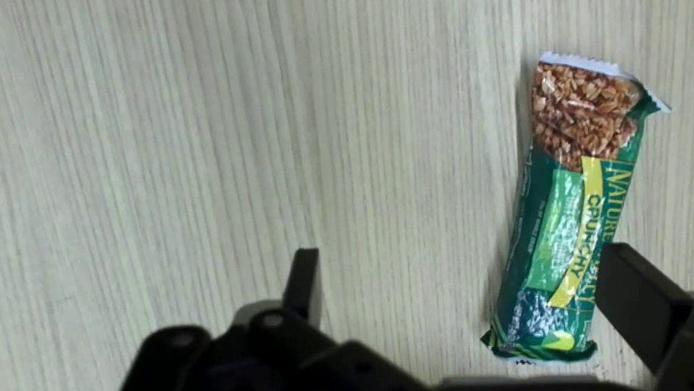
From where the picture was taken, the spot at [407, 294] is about 24.9 cm away.
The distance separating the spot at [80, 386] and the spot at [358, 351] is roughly 22.9 cm.
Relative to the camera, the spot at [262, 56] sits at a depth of 23.1 cm.
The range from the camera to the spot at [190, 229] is 24.7 cm.
